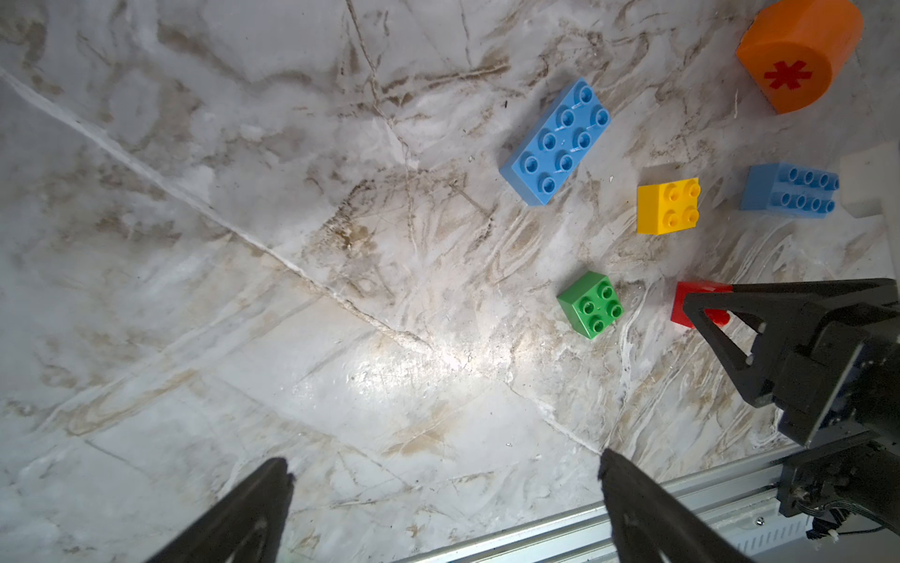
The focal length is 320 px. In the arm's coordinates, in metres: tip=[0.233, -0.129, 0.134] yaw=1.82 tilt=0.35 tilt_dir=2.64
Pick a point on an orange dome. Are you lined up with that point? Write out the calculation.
Orange dome: pixel (798, 53)
Going straight down, the gripper lands at: (400, 332)
Error right in the picture ~ 0.254 m
Error up in the picture ~ 0.163 m
Picture right, in the arm's axes = (cos(yaw), sin(yaw)) = (cos(1.82), sin(1.82)) = (-0.247, 0.969)
Picture up, in the arm's axes = (-sin(yaw), cos(yaw)) = (-0.969, -0.247)
Move = error right * picture right + error up * picture up = 0.254 * (-0.247, 0.969) + 0.163 * (-0.969, -0.247) = (-0.221, 0.206) m
New position = tip + move = (0.233, -0.129) + (-0.221, 0.206) = (0.012, 0.077) m
Length of the move = sqrt((-0.221)**2 + 0.206**2) = 0.302 m
Lined up (within 0.02 m)? 0.302 >= 0.02, so no
